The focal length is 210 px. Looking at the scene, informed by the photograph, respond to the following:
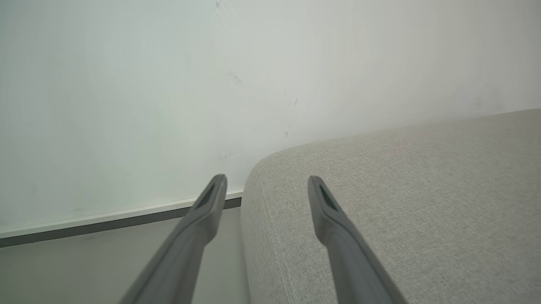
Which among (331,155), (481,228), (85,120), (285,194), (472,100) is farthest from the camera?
(472,100)

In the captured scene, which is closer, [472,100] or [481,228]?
[481,228]

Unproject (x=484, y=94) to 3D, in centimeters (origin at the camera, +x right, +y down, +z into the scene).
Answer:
(75.9, -26.0, 69.4)

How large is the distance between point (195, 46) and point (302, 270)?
0.508 metres

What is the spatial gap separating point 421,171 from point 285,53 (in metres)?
0.417

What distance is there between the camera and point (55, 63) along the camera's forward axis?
0.428m

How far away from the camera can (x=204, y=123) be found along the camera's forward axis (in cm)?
56.8

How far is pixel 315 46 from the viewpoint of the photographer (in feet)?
1.707

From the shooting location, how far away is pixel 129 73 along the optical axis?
47.0 centimetres

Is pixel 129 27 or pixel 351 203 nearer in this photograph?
pixel 351 203

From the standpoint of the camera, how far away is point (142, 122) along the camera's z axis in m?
0.533

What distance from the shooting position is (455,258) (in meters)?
0.171

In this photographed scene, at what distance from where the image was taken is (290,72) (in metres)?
0.543

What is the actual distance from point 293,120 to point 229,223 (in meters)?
0.393

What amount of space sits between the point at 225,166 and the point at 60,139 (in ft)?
1.409

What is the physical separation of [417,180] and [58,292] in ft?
2.766

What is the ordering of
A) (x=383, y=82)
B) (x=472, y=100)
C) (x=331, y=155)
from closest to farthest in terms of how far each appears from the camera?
(x=331, y=155) < (x=383, y=82) < (x=472, y=100)

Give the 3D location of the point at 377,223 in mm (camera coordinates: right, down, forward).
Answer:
(112, 58, 215)

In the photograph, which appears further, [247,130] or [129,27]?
[247,130]

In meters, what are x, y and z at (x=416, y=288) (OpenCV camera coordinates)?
(0.119, 0.097, 0.162)

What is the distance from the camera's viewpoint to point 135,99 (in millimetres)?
502

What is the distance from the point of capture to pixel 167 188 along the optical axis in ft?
2.143

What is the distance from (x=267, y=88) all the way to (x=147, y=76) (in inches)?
11.44
